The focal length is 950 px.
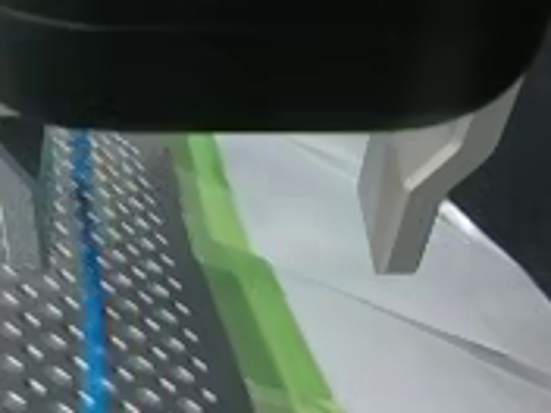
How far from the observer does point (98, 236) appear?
46.6cm

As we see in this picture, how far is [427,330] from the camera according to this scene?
0.586 metres

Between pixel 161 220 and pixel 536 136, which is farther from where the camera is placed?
pixel 536 136

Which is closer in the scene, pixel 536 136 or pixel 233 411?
pixel 233 411

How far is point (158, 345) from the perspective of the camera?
41.2 cm

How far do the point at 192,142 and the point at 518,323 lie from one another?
0.260 meters

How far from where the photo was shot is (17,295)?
15.28 inches

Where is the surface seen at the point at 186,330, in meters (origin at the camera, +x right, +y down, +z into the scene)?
(-0.041, 0.057, 0.436)

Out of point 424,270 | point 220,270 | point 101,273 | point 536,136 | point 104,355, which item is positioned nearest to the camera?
point 104,355

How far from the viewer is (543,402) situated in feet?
1.934

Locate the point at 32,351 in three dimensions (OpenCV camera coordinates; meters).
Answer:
(-0.095, 0.058, 0.366)

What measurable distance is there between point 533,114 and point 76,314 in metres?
0.575

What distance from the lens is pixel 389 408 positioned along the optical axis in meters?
0.478

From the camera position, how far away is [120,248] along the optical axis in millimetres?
467

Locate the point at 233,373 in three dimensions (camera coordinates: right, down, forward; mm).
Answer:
(-19, 75, 426)

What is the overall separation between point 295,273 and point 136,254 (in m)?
0.116

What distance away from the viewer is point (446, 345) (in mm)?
583

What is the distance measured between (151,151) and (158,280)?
14.7cm

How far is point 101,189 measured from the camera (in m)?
0.513

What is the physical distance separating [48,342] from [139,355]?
0.137 ft

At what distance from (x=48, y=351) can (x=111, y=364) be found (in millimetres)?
28

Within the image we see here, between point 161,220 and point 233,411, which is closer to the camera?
point 233,411

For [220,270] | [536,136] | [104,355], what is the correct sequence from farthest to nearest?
[536,136]
[220,270]
[104,355]
